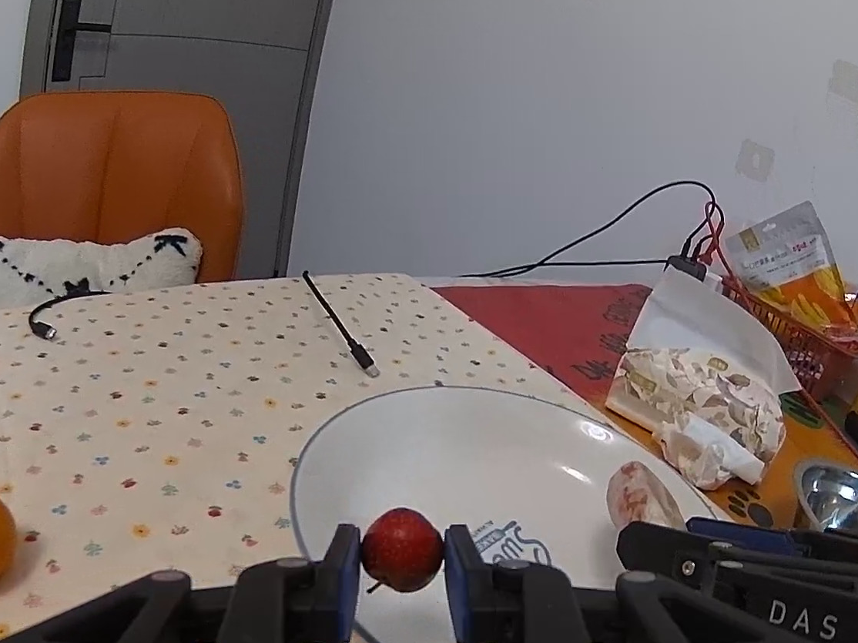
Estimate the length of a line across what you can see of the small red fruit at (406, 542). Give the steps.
Real size ≈ 2.1 cm
Edge pixels: (383, 583), (423, 515)
Apparent size = sqrt((423 - 383)^2 + (583 - 515)^2) = 79 px
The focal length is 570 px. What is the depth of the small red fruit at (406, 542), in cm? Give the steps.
Distance = focal length * real size / apparent size = 570 * 2.1 / 79 = 15.2 cm
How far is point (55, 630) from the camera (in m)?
0.071
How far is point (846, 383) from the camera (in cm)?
60.1
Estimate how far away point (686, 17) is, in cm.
68.5
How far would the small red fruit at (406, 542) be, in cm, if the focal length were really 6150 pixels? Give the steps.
Distance = focal length * real size / apparent size = 6150 * 2.1 / 79 = 163.5 cm
